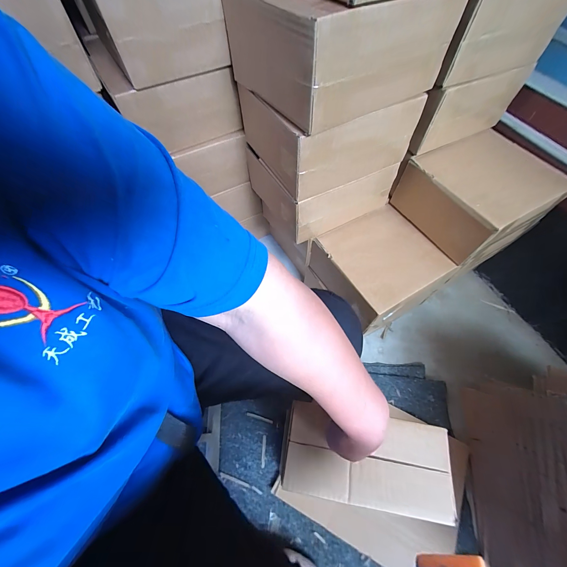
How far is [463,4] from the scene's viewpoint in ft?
1.150

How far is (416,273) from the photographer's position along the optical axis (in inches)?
22.43

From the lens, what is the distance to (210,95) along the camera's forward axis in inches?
19.69

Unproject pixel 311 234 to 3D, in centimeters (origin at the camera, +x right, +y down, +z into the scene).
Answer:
(6.3, -11.1, 60.3)

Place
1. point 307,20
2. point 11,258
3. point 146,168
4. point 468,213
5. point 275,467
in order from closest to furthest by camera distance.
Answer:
point 11,258, point 146,168, point 307,20, point 468,213, point 275,467

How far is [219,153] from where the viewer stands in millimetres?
594

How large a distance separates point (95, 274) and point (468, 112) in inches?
27.29

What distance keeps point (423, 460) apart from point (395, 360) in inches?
13.56

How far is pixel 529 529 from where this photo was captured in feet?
1.764

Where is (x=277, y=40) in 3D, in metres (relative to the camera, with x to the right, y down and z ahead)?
(-0.008, -0.331, 0.358)

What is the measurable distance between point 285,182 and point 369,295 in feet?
0.936

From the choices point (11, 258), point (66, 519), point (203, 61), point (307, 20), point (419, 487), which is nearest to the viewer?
point (11, 258)

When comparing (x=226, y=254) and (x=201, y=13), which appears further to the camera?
(x=201, y=13)

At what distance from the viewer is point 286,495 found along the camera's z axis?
1.881 ft

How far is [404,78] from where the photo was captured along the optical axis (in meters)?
0.390

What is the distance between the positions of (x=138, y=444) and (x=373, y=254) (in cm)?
53.2

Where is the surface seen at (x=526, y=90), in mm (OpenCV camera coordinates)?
(518, -412, 561)

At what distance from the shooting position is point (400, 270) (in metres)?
0.572

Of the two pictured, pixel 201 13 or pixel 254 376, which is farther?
pixel 201 13

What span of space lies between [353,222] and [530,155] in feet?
1.291

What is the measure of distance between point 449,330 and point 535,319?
245mm

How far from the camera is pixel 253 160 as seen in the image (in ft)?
1.976

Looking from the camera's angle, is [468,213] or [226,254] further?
[468,213]
